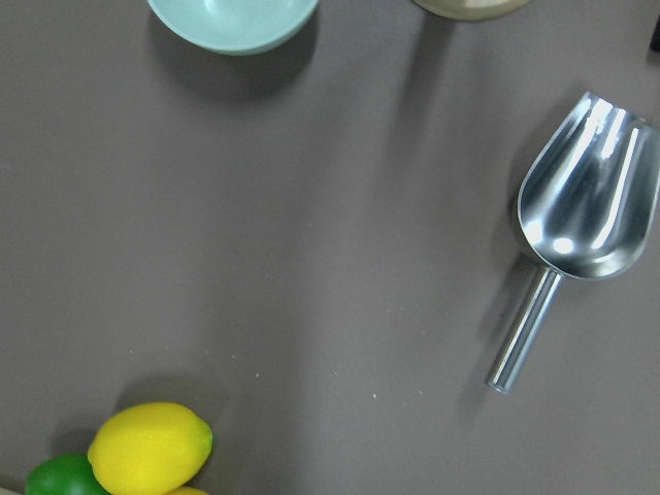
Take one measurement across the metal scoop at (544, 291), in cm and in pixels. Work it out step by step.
Actual size ≈ 22.9 cm
Edges: (495, 389), (633, 114)
Size in pixels = √((633 - 495)² + (389 - 114)²) = 308 px
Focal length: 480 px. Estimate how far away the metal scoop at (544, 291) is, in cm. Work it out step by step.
Distance from the camera = focal length · actual size / size in pixels = 480 · 22.9 / 308 = 35.7 cm
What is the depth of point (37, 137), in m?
0.389
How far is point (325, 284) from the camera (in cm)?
38.6
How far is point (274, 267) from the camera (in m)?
0.387
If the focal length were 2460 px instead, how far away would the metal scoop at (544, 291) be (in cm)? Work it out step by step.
Distance from the camera = focal length · actual size / size in pixels = 2460 · 22.9 / 308 = 182.9 cm
